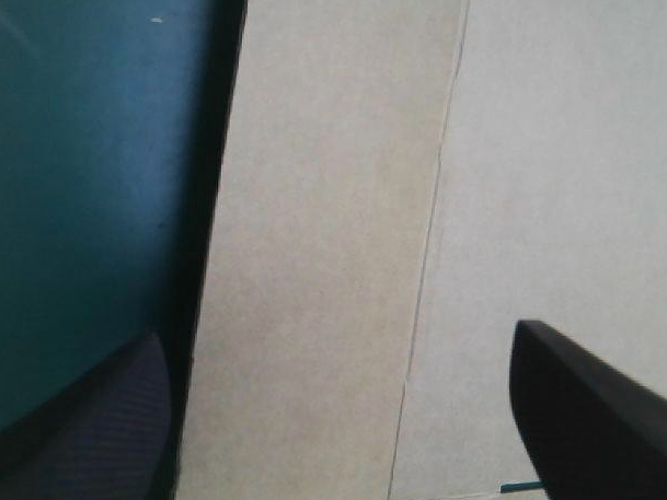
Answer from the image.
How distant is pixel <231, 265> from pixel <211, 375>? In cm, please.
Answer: 3.9
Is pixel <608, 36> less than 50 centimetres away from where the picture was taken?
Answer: yes
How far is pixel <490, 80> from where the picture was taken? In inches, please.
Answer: 9.2
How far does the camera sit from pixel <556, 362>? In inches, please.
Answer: 3.9
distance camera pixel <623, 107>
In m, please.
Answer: 0.267
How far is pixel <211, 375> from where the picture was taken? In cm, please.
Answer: 19.1
